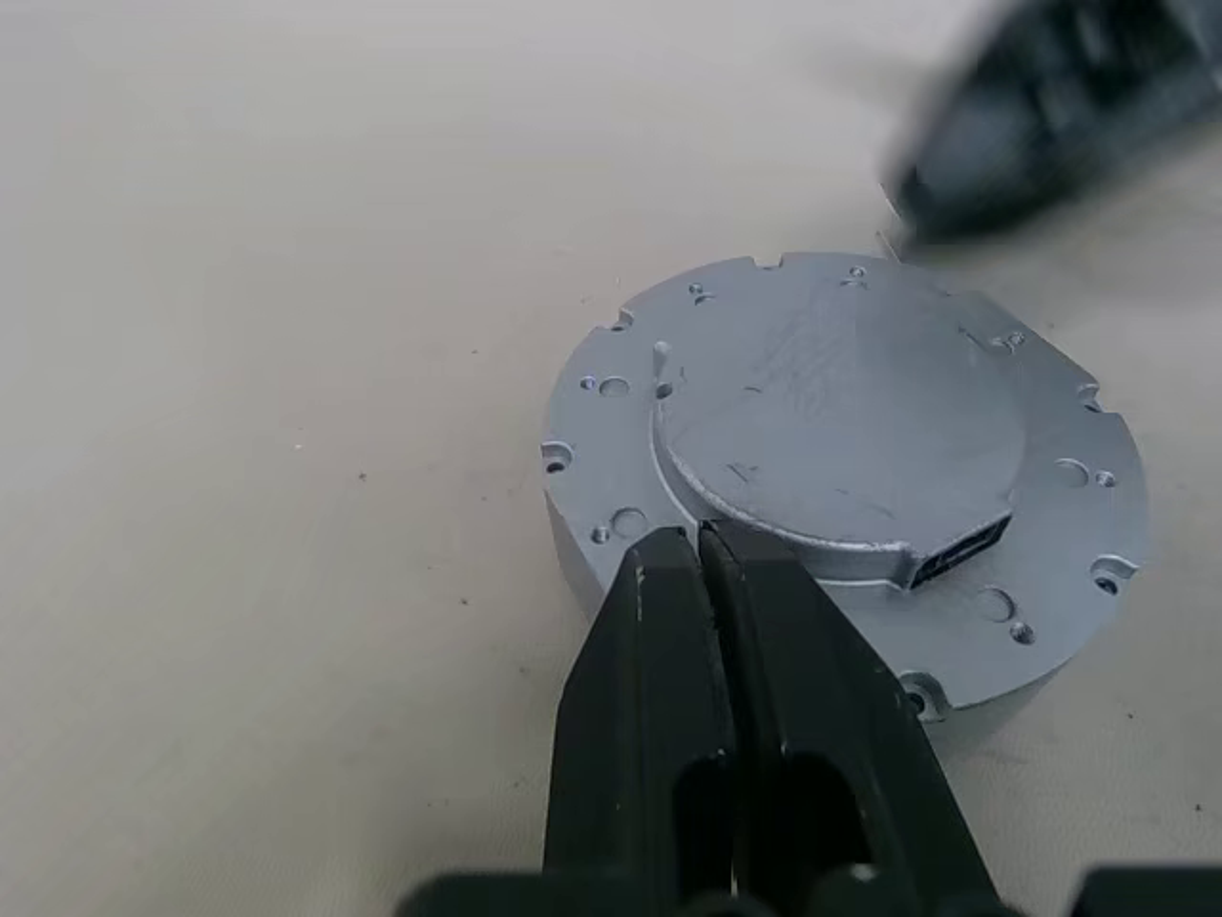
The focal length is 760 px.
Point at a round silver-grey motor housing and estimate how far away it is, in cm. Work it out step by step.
Pixel: (852, 461)
Edges: (558, 379), (1142, 564)
Apparent span = sqrt((1142 - 558)^2 + (564 - 379)^2) = 613 px
Physical span ≈ 9.2 cm
Depth = focal length * physical span / apparent span = 760 * 9.2 / 613 = 11.4 cm
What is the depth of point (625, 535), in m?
0.11
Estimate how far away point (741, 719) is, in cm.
6.6
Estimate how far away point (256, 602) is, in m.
0.13
